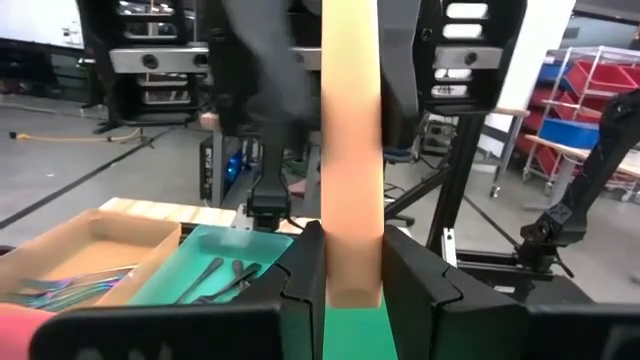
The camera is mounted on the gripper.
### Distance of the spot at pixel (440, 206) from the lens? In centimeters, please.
64.4 cm

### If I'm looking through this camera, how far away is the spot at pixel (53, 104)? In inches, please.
176.0 in

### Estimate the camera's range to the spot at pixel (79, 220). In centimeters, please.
60.7 cm

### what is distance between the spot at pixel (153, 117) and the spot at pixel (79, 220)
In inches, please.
23.9 in

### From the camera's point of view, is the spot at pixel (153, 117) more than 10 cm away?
yes

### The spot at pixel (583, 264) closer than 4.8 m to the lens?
yes

